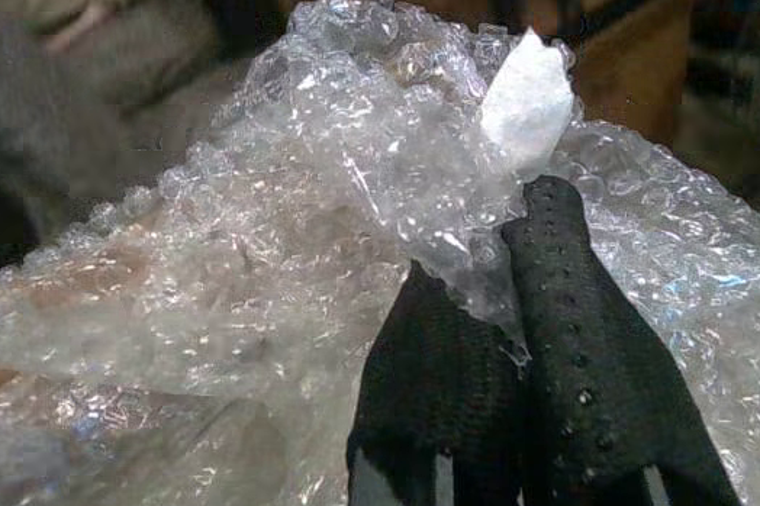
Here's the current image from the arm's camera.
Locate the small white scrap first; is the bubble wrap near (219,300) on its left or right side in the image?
Left.

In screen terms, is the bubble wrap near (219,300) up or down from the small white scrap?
Down.

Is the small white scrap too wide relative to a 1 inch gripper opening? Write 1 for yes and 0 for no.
0

